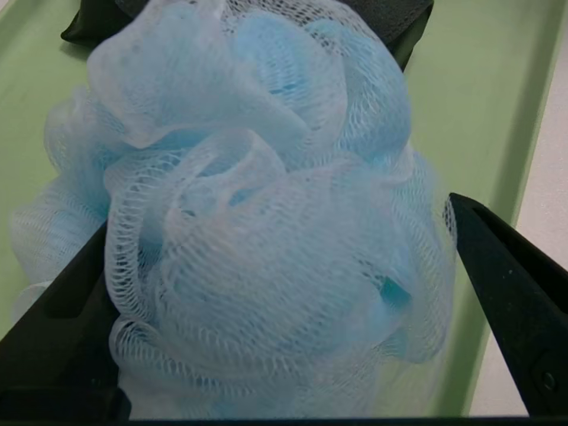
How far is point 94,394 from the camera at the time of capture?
6.0 centimetres

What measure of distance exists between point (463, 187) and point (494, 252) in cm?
9.7

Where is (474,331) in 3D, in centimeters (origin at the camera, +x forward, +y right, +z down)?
(16.4, 8.2, 5.1)

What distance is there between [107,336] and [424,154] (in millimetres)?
163

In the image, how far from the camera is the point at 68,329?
0.228ft

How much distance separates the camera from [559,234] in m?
0.182

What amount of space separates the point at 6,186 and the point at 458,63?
235mm

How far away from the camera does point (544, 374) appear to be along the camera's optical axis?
0.262 ft

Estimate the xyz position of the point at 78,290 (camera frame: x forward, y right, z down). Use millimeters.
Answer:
(80, -44, 16)

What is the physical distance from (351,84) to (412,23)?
0.345 feet

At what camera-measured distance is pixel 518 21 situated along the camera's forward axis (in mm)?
218

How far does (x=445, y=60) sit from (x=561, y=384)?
0.585 ft

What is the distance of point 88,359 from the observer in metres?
0.070

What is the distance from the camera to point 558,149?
0.195m

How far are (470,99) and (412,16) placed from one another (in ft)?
0.191

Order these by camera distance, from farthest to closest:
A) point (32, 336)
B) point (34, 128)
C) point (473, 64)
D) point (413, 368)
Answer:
point (473, 64) → point (34, 128) → point (413, 368) → point (32, 336)

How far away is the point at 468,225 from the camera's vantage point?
10.8cm

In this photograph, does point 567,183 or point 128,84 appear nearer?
point 128,84

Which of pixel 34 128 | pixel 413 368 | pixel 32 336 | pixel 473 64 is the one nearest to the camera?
pixel 32 336

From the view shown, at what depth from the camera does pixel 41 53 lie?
19.3 cm

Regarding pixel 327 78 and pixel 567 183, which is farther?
pixel 567 183

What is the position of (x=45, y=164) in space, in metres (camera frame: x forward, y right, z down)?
(0.176, -0.113, -0.023)

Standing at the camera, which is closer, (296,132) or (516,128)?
(296,132)
